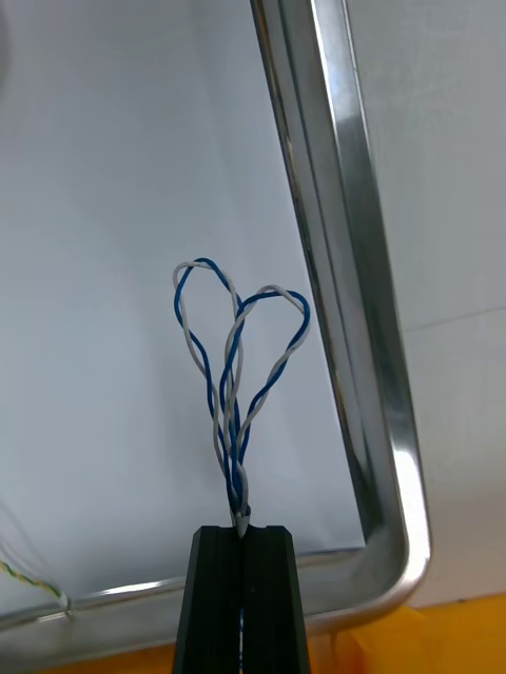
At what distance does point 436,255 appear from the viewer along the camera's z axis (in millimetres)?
175

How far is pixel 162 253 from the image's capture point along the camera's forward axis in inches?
6.72

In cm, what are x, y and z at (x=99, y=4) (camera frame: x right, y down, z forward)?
(-5.3, -12.3, 15.2)

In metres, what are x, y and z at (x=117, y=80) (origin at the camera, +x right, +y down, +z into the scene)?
(-0.048, -0.098, 0.157)

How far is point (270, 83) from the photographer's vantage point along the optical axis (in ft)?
0.507

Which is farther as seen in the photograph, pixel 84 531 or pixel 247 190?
pixel 84 531

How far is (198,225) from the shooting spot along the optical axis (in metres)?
0.168

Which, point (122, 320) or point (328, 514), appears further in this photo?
point (328, 514)

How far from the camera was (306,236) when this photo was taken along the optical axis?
0.544 feet

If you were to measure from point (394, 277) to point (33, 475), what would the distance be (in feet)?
0.611

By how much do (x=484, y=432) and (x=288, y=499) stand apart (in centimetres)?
9.7

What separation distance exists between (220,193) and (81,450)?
129 millimetres

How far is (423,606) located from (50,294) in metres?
0.240

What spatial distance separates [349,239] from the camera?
0.469 feet

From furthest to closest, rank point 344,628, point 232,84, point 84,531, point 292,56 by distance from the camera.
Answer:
point 84,531 > point 344,628 > point 232,84 > point 292,56

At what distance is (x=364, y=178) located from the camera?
0.137 m

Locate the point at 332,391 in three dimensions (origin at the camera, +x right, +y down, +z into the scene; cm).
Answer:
(3.9, 2.4, 18.5)

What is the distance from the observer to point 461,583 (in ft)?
0.696

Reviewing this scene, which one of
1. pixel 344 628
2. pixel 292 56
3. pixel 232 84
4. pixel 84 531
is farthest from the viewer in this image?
pixel 84 531

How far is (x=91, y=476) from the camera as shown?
19.3cm

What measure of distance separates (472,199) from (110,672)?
26.0 centimetres

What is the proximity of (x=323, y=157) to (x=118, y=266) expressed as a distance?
3.57 inches

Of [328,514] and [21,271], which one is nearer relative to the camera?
[21,271]
